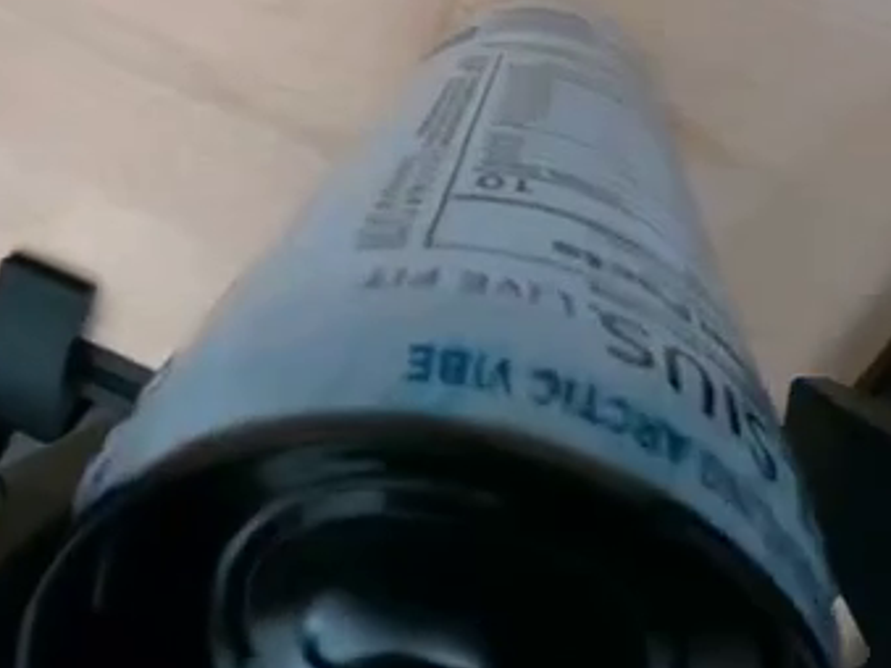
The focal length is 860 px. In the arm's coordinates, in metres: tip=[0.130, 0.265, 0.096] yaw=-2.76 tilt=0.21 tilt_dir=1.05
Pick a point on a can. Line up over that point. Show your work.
Can: at (442, 501)
Going straight down, the gripper lands at: (548, 134)
Offset right in the picture: about -0.003 m
Offset up in the picture: about 0.022 m (measured in the arm's xy plane; from this camera angle, the point appears below the landing spot)
Picture right, in the arm's axes = (cos(yaw), sin(yaw)) = (cos(-2.76), sin(-2.76)) = (-0.928, -0.372)
Picture up, in the arm's axes = (-sin(yaw), cos(yaw)) = (0.372, -0.928)
Move = offset right * picture right + offset up * picture up = -0.003 * (-0.928, -0.372) + 0.022 * (0.372, -0.928) = (0.011, -0.019) m
New position = tip + move = (0.130, 0.265) + (0.011, -0.019) = (0.141, 0.246) m
Length of the move = sqrt(0.011^2 + (-0.019)^2) = 0.022 m
Lined up already (within 0.02 m)? 0.022 >= 0.02, so no
